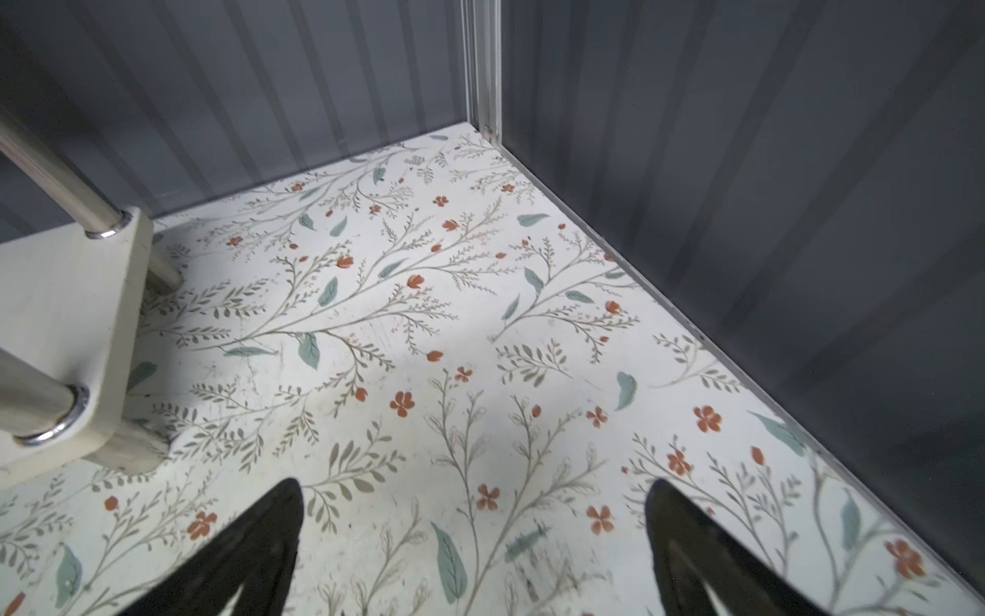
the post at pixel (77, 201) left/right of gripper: Left
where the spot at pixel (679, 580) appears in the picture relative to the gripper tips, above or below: Below
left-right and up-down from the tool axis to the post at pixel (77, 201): 27.8cm left, 3.6cm up
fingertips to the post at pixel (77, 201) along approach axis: 18.8cm
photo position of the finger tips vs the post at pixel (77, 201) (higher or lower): Lower
